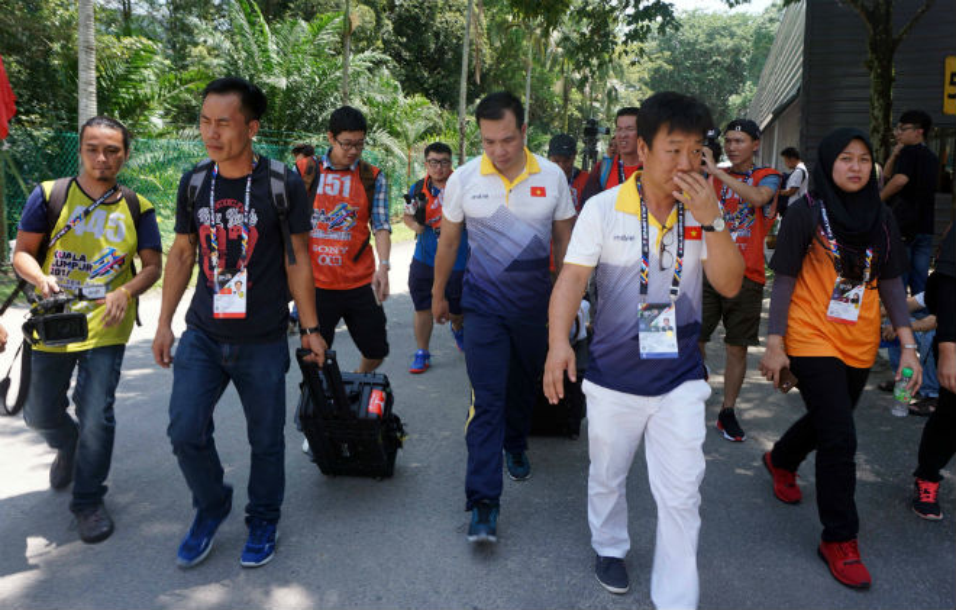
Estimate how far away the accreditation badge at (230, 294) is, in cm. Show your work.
Edges: (239, 271), (239, 319)
Real span ≈ 21.1 cm
Apparent span = 319 - 271 = 48 px
Focal length ≈ 750 px
Distance from the camera = focal length * real span / apparent span = 750 * 21.1 / 48 = 329.7 cm
